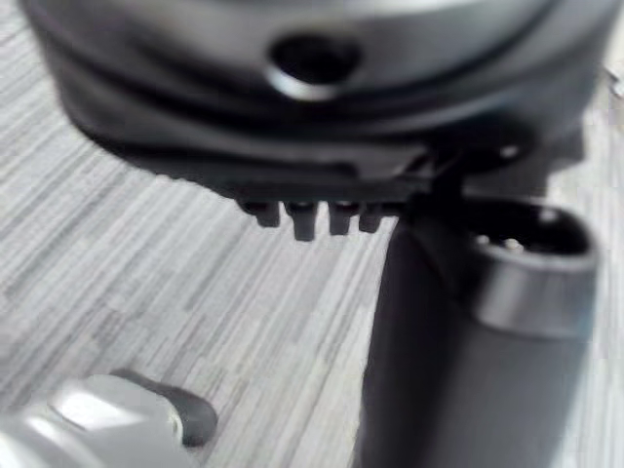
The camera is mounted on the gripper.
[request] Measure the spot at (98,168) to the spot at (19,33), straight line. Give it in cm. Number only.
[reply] 35.6
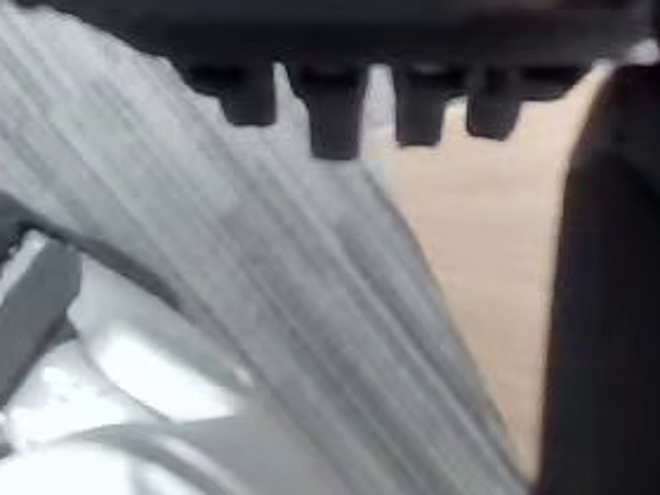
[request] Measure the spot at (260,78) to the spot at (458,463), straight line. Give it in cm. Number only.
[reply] 68.1
